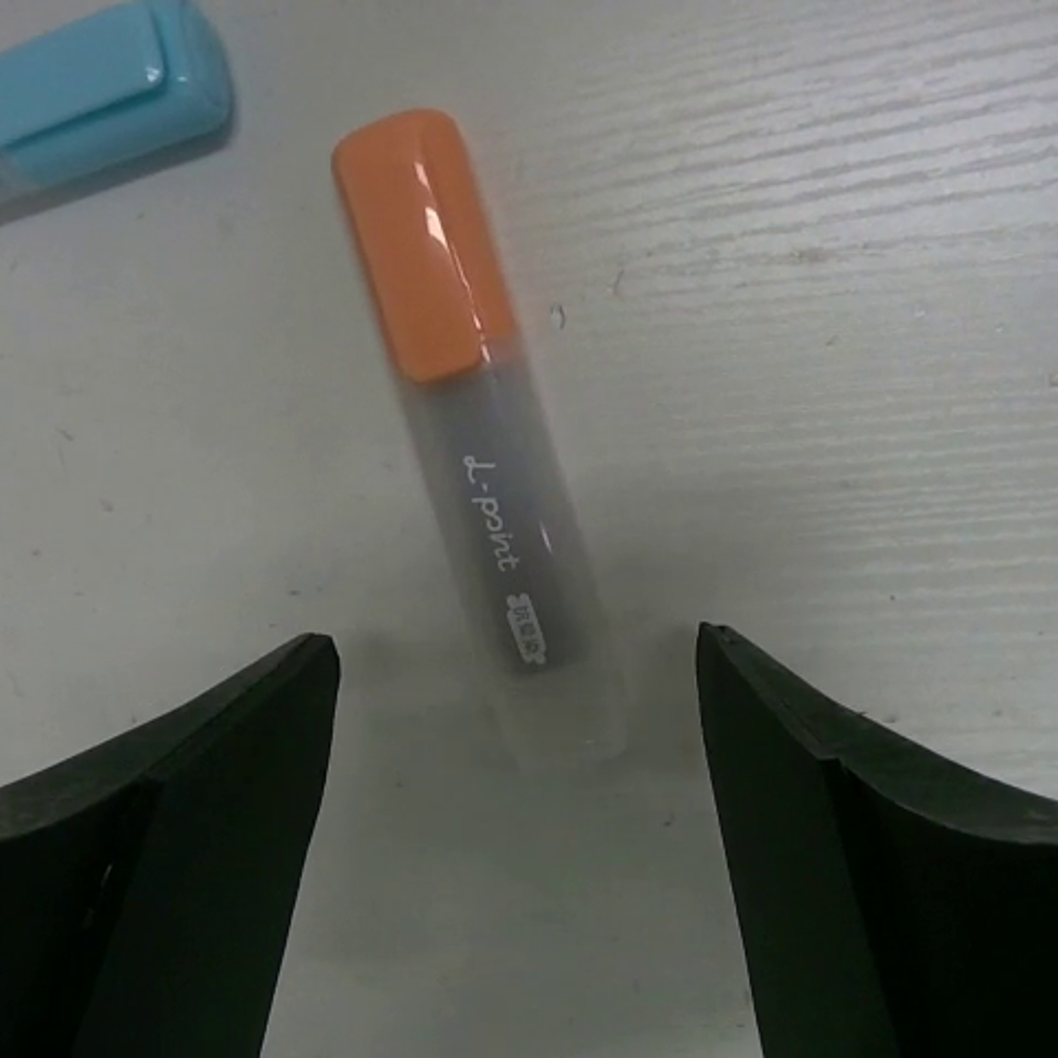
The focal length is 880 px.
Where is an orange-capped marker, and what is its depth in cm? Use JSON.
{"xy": [488, 441], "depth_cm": 15.0}
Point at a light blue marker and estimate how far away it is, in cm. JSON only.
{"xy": [36, 122], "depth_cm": 15.2}
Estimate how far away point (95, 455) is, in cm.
17.9
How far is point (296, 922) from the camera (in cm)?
18.8
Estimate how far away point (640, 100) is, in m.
0.148
